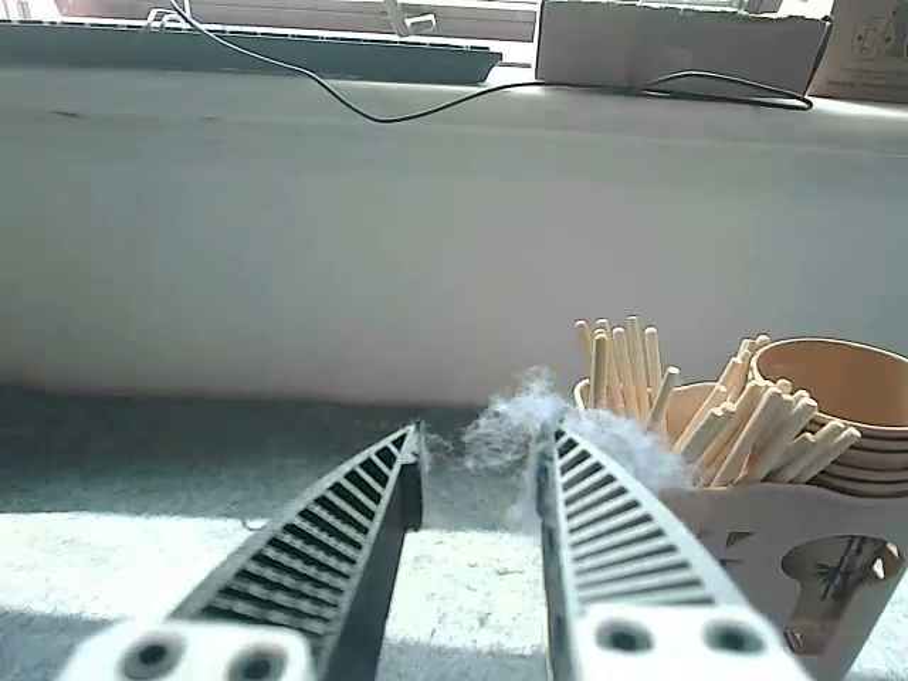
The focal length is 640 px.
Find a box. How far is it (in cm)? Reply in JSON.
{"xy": [683, 43], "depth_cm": 41.4}
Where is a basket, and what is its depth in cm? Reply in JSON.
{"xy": [795, 566], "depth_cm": 26.4}
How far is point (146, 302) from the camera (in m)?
0.536
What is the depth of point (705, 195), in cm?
48.0
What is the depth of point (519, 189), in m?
0.482
